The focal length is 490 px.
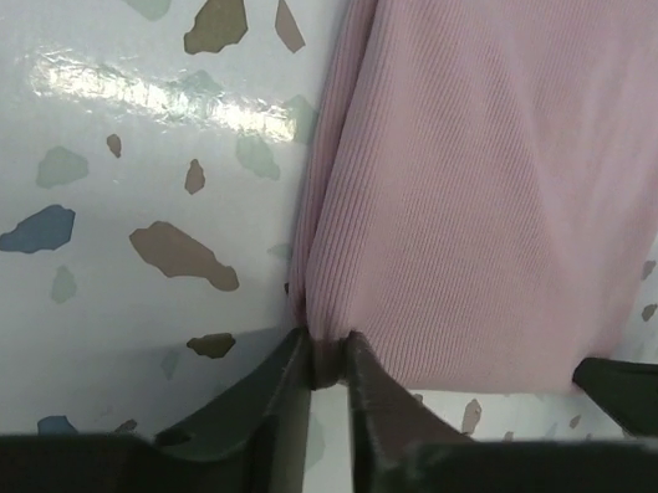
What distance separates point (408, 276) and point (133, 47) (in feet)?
0.34

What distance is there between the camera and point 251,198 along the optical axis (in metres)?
0.14

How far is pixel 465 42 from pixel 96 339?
0.460 feet

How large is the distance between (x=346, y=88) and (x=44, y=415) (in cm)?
11.6

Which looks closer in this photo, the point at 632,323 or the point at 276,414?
the point at 276,414

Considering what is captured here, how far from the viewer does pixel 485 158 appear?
172 millimetres

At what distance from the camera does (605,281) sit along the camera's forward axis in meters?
0.23

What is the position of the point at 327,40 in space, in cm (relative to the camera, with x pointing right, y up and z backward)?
(0.0, 5.9, -14.1)

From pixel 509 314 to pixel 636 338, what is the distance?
0.15 m

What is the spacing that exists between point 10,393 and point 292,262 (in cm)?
7.6

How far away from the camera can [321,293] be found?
5.60 inches

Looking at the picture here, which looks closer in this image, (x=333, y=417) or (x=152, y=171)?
(x=152, y=171)

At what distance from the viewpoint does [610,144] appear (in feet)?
0.71

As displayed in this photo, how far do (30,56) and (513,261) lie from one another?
165 millimetres

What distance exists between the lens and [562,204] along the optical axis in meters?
0.20

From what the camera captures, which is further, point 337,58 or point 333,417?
point 333,417

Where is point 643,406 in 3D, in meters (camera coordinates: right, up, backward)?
(0.144, -0.073, -0.211)

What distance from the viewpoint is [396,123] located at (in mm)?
148

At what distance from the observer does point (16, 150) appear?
10.6 cm

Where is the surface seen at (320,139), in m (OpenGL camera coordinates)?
(-0.002, 0.031, -0.143)

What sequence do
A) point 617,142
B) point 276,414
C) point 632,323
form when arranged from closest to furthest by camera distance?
point 276,414 < point 617,142 < point 632,323

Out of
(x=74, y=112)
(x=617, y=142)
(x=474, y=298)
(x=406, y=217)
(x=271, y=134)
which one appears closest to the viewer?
(x=74, y=112)

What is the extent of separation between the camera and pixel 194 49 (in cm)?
12.2
